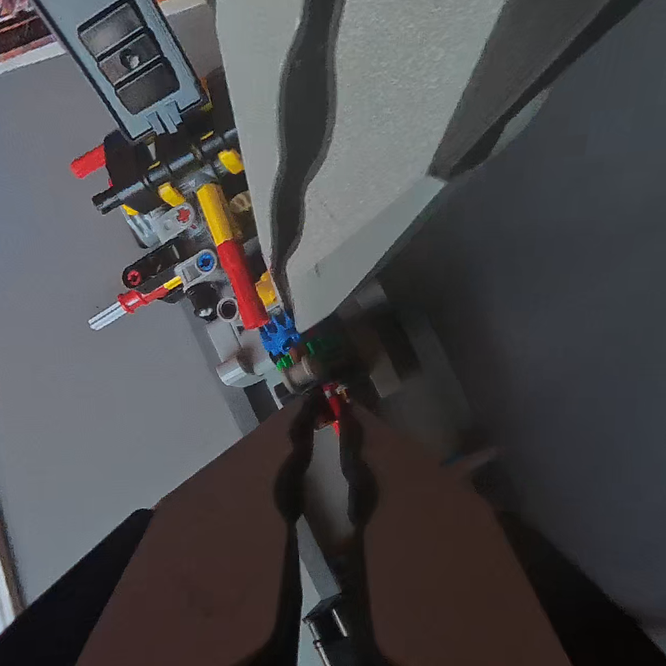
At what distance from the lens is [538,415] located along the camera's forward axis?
0.173 metres

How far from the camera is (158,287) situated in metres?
0.186

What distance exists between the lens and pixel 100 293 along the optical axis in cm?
21.7

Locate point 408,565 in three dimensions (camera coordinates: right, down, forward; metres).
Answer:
(0.011, 0.036, 0.078)

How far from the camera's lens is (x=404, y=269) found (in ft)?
0.625

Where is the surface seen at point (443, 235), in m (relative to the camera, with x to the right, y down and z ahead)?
(0.035, -0.027, 0.189)

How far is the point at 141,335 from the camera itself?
0.210m

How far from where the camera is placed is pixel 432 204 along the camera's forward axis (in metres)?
0.109

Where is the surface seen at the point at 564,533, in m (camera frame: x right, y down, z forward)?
(0.073, 0.064, 0.164)

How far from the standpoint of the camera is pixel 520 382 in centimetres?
17.6

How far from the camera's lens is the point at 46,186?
9.01 inches

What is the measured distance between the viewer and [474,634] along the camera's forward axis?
0.066 metres
